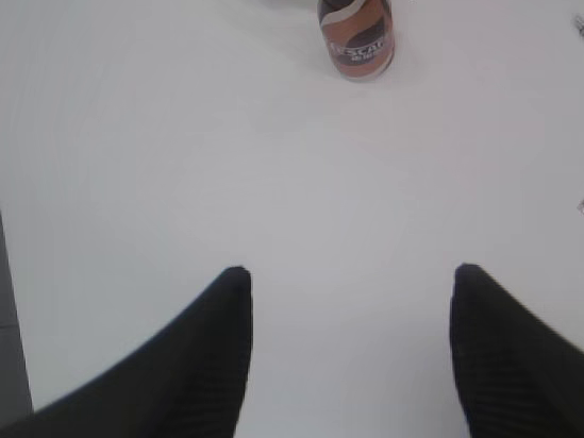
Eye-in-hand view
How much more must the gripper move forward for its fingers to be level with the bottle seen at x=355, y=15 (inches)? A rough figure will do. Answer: 11 inches.
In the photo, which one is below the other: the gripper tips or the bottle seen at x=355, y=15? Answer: The gripper tips.
